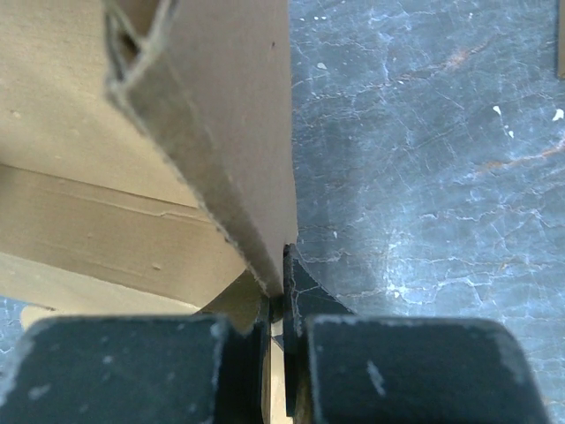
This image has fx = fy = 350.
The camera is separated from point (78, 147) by 18.2 cm.
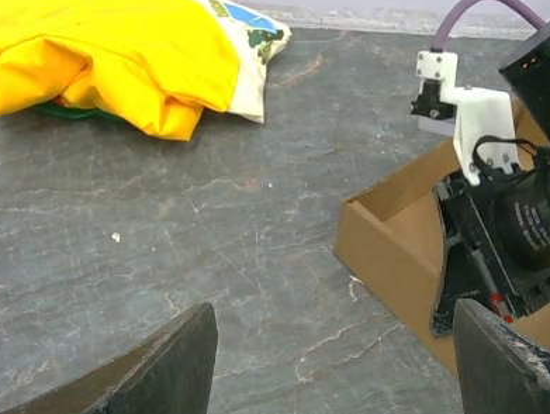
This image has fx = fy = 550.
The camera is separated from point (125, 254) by 47.1 cm.
